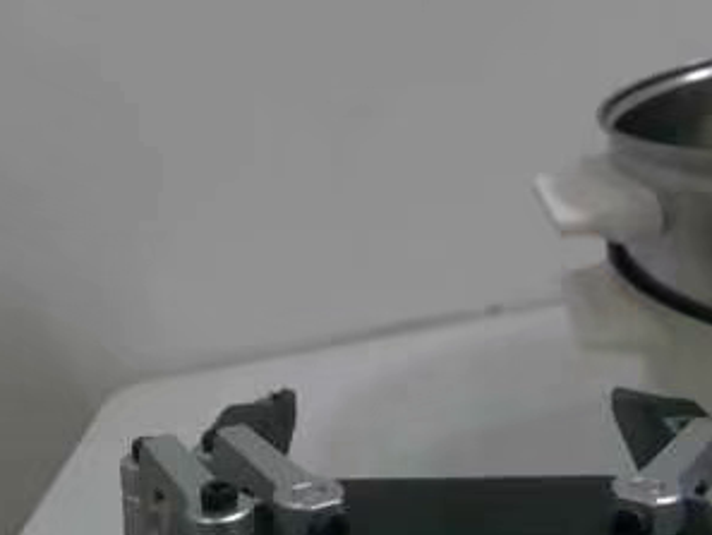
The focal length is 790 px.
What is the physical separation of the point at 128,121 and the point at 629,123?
1.399 ft

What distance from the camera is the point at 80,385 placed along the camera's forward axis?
29.82 inches

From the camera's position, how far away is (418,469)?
52.9 cm

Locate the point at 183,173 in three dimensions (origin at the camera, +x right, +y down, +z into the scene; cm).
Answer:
(-14.7, -8.1, 68.4)

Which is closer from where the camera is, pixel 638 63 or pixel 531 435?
pixel 531 435

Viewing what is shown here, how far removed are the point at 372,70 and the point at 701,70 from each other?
278 mm

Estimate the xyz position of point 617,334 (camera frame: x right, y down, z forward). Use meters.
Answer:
(0.122, 0.031, 0.361)

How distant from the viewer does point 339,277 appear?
28.14 inches

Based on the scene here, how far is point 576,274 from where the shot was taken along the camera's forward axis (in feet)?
1.383

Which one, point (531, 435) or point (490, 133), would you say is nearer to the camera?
point (531, 435)

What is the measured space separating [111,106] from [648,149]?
1.581 ft

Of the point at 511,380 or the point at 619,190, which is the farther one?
the point at 511,380

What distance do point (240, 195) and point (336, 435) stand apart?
0.746ft

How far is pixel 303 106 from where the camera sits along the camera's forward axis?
0.661 metres

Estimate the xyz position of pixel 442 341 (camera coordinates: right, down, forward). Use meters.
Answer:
(0.077, 0.065, 0.694)

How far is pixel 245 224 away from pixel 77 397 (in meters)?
0.235

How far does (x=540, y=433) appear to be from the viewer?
1.758 feet

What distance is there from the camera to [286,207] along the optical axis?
693 millimetres

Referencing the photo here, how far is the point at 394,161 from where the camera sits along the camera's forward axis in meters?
0.675

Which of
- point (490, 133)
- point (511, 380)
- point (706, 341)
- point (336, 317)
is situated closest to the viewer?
point (706, 341)

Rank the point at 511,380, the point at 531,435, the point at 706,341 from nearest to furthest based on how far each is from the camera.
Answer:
the point at 706,341, the point at 531,435, the point at 511,380

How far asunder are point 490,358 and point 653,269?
0.999 ft

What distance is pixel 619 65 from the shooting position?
0.639m
